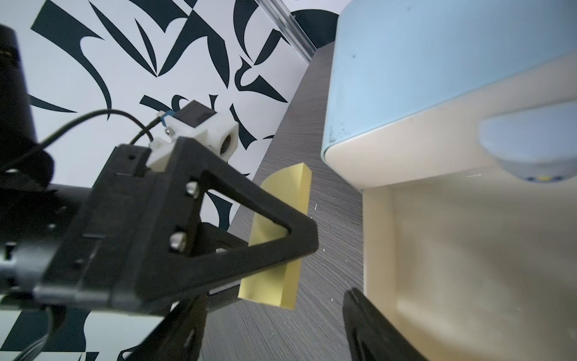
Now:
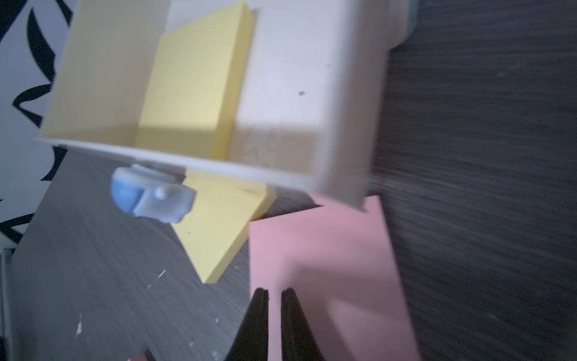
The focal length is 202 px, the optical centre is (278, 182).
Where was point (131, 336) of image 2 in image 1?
out of view
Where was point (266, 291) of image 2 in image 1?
moved
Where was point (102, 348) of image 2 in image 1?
out of view
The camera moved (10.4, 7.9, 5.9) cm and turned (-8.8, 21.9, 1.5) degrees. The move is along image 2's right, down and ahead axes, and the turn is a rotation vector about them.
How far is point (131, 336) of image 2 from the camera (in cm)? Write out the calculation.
In image 1: out of view, so can't triangulate
Estimated depth ~ 16.5 cm
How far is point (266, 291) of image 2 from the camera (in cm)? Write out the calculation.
In image 1: it moved, so can't triangulate
Estimated depth ~ 8.4 cm
